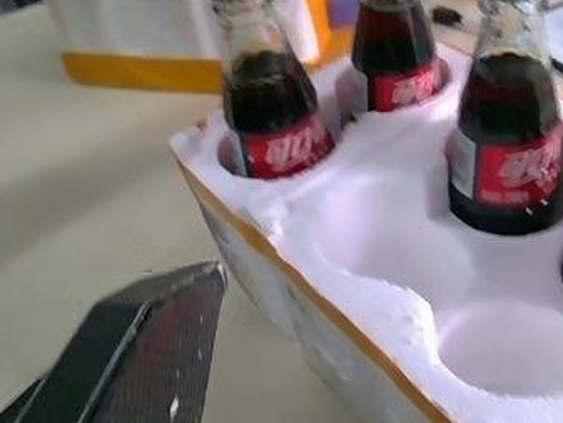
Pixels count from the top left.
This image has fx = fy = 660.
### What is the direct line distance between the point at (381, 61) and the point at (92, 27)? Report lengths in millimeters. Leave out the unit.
316

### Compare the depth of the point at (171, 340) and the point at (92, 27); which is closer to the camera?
point at (171, 340)

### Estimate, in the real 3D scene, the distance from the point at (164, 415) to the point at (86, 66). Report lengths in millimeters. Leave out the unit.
555

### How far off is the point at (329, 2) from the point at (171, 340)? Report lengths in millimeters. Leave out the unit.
484

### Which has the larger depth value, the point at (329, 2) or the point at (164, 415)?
point at (329, 2)

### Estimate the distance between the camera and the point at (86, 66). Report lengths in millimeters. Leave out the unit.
591

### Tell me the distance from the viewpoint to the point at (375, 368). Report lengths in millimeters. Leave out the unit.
241

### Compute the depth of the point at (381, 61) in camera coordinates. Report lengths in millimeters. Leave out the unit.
332

